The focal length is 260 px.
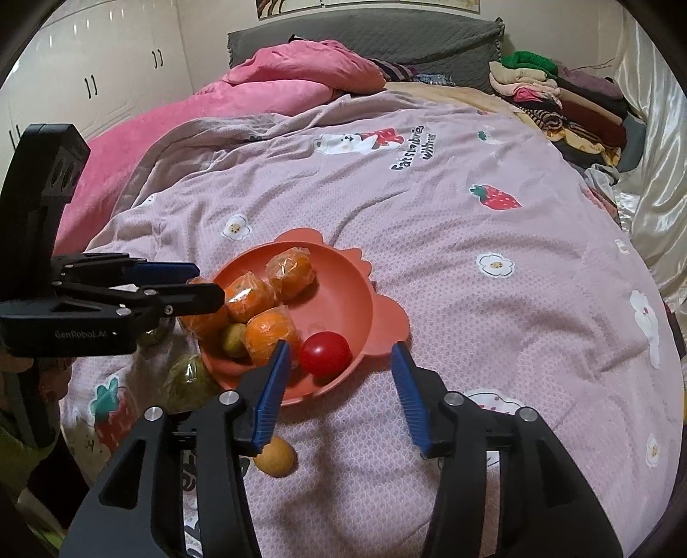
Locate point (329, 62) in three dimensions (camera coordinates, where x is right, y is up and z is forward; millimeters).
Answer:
(-40, 770, 682)

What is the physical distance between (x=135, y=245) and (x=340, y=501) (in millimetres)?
384

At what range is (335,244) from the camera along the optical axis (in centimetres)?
24.7

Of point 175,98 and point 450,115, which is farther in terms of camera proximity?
point 175,98

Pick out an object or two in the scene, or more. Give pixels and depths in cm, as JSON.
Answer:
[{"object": "small green fruit", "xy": [234, 339], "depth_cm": 17.3}, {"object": "red tomato", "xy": [325, 354], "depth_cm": 15.1}, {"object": "pink duvet", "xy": [275, 95], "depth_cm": 53.8}, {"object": "orange-red plate", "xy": [344, 292], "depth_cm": 20.3}, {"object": "wrapped green fruit", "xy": [189, 382], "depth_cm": 14.7}, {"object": "small yellow fruit", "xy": [275, 457], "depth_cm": 12.5}]

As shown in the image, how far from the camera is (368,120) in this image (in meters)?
0.519

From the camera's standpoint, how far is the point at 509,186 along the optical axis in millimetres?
304

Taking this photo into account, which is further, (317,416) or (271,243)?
(271,243)

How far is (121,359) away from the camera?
7.14 inches

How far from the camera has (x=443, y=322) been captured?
173 mm

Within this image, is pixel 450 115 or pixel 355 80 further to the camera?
pixel 355 80

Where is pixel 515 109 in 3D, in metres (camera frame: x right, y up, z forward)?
(0.931, 0.922, 0.933)

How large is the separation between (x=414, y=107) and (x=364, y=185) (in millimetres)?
505

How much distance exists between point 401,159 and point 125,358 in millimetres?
438

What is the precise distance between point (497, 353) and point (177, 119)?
2.084ft

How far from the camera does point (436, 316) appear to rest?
0.176 meters

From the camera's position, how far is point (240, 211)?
0.282 m

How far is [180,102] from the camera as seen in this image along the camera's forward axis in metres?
0.416
